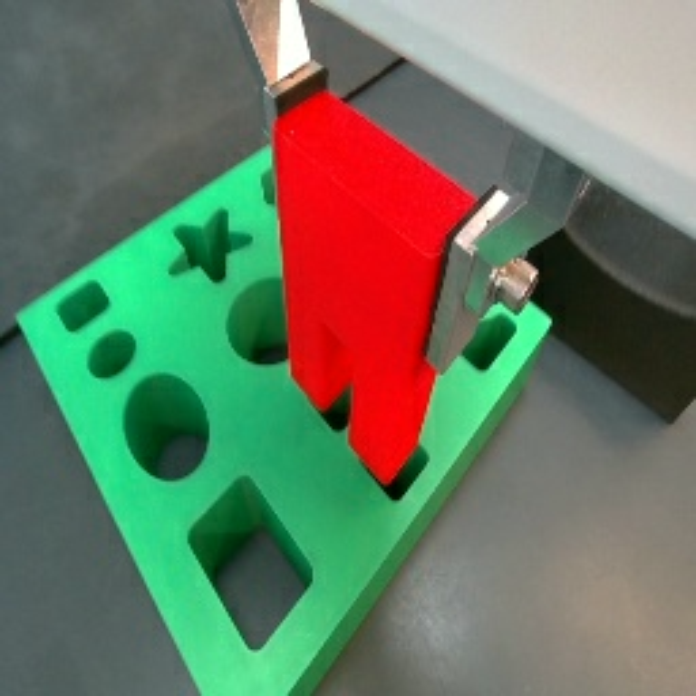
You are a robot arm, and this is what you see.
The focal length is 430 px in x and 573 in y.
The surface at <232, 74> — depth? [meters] Maybe 0.396 meters.
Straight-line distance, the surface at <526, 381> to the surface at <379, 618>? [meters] Approximately 0.157 meters.
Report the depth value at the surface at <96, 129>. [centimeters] Its depth is about 33.6 centimeters.
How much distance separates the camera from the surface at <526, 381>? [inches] 11.5 inches, roughly.
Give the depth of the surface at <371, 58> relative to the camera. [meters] Estimated at 0.478 meters.
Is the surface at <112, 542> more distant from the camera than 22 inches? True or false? false
